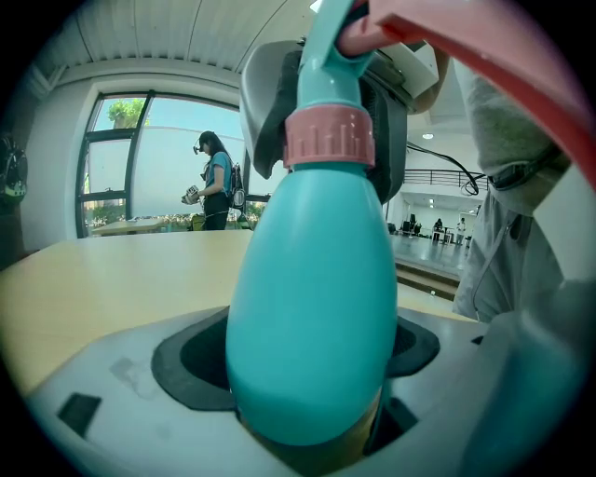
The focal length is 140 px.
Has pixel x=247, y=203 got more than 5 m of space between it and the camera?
no
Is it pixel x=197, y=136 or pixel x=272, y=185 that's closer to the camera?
Pixel x=197, y=136 is nearer the lens.
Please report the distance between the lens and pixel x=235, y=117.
Around 1.77 m.
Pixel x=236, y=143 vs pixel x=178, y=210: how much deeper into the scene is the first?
Depth difference is 0.27 m.
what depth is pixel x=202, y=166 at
Roughly 1.72 m.
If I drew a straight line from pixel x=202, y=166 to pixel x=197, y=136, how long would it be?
I get 0.48 m.
